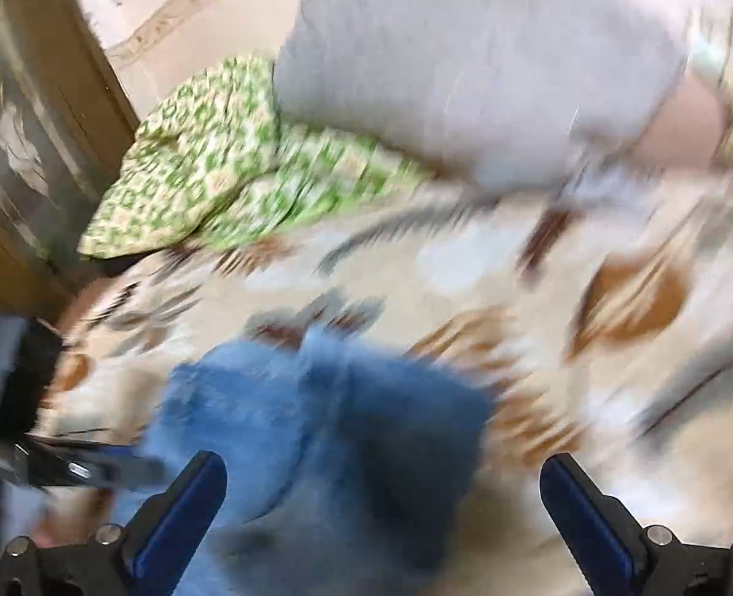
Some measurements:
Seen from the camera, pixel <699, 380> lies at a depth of 20cm.
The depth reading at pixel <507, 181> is 38cm.
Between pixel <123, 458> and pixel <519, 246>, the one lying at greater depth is pixel <519, 246>.
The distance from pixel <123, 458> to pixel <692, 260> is 48cm.
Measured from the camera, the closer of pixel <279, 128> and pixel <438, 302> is pixel <438, 302>.
